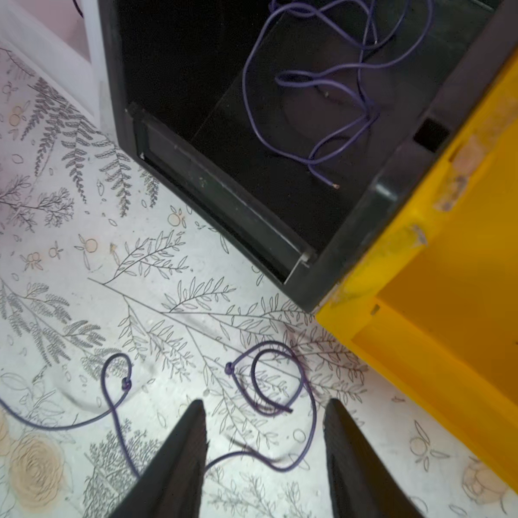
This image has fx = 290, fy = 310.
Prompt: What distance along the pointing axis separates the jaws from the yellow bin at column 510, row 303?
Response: 4.8cm forward.

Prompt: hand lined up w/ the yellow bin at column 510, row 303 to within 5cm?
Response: Nope.

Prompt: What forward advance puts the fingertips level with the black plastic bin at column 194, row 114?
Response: Around 11.1cm to go.

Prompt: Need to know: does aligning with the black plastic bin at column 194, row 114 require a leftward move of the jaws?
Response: Yep.

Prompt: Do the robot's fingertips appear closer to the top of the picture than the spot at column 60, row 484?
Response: Yep.

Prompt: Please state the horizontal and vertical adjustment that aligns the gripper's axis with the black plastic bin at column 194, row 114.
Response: Go 4.1cm left and 8.1cm up.

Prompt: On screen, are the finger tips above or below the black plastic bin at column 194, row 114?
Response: In the image, the finger tips are below the black plastic bin at column 194, row 114.

